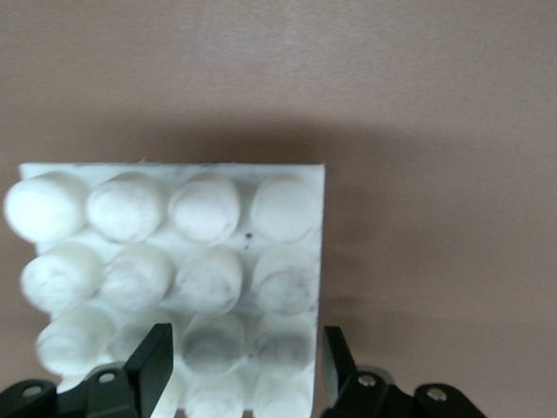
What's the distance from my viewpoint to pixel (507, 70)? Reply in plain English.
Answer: That's 14.3 centimetres.
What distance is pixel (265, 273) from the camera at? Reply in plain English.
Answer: It's 14.5 centimetres away.
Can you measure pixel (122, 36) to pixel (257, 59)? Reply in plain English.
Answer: Roughly 5.4 centimetres in a straight line.
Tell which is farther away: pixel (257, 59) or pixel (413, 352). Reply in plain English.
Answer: Pixel (413, 352) lies farther out.
